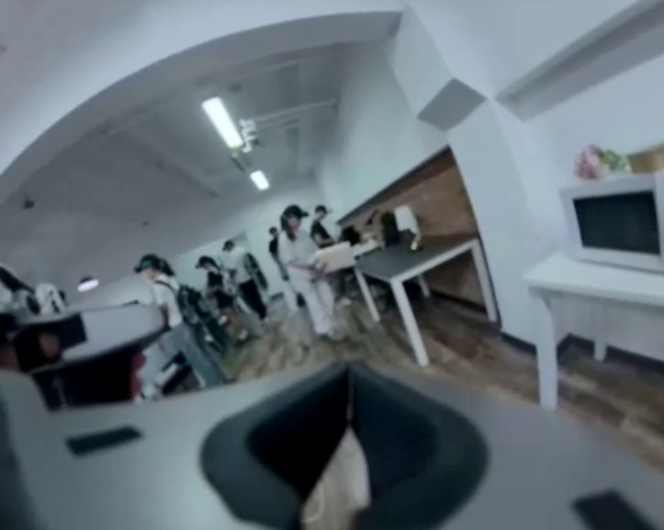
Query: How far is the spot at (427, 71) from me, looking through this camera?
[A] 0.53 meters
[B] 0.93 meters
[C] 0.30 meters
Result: B
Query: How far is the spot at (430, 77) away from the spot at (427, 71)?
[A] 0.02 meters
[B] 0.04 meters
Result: B
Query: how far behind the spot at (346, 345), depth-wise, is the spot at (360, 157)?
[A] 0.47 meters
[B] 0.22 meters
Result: A
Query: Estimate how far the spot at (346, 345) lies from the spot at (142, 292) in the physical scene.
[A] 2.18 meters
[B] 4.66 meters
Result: B
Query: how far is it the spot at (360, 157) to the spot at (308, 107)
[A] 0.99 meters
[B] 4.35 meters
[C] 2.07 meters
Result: A
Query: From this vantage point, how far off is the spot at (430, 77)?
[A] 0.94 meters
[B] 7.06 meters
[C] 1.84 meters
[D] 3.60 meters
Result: A
